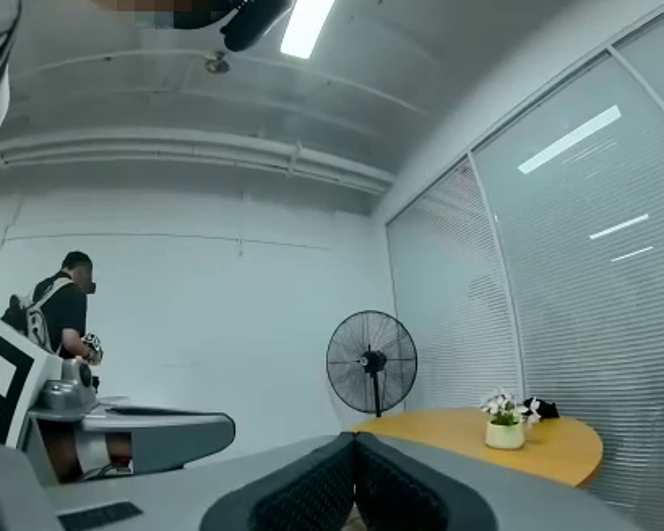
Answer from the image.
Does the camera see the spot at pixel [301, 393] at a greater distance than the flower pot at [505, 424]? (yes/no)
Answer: yes
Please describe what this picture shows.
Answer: The picture shows a white-walled room with a black fan, a potted plant on a yellow table, glass panels on the right, a person wearing a backpack on the left, and dark gripper fingers at the bottom.
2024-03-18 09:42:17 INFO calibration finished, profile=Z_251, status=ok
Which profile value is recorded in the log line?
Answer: Z_251
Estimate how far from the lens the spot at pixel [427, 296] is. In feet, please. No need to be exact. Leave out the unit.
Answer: 6
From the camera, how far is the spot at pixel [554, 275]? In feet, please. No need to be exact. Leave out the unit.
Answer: 3
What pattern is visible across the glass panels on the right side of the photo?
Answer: The glass panels show a pattern of fine, closely spaced horizontal lines.
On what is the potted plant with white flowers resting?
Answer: The potted plant is resting on the yellow table with a rounded edge.
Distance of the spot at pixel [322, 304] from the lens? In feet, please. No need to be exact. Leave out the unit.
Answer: 7
